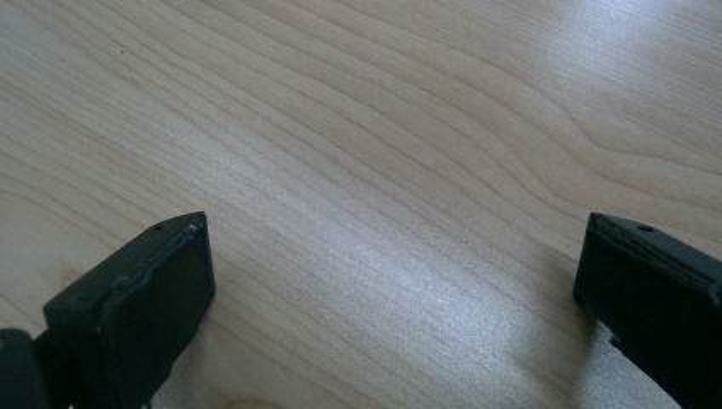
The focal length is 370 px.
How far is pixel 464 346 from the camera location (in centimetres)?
9.2

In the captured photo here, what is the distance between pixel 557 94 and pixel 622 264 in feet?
0.251

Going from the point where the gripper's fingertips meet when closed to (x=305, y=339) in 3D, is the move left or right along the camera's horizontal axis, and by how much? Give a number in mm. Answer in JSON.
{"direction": "left", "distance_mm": 23}

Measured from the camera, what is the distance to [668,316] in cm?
6.3

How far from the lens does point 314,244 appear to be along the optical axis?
104mm

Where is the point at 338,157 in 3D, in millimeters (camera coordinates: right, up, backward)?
(-7, 15, -116)

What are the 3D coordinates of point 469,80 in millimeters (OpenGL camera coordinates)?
(39, 44, -130)

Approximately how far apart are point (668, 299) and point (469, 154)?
6.5cm

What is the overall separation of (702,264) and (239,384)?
0.096m

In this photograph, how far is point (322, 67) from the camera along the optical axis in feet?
0.437

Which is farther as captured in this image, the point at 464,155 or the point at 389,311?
the point at 464,155

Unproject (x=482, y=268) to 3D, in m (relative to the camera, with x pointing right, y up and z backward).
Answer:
(0.034, -0.017, -0.100)

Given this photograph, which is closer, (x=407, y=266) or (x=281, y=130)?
(x=407, y=266)

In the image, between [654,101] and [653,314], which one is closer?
[653,314]

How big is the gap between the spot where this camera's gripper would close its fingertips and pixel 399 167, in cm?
2.0

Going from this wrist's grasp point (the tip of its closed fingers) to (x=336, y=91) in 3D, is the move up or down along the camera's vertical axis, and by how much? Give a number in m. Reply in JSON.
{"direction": "up", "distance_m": 0.048}

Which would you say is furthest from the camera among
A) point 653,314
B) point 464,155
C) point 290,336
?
point 464,155

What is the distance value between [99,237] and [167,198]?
21 millimetres

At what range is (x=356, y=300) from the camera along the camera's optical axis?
97mm

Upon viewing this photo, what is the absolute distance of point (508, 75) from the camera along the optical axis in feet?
0.429

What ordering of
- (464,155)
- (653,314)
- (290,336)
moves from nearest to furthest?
(653,314) < (290,336) < (464,155)

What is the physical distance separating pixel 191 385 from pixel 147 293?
1.60 inches

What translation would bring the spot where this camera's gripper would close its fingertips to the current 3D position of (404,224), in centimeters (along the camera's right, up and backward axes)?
(0.4, 0.3, 0.6)

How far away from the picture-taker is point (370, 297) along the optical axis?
0.097 m

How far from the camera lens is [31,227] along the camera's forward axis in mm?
106

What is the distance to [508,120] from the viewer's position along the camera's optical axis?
122mm
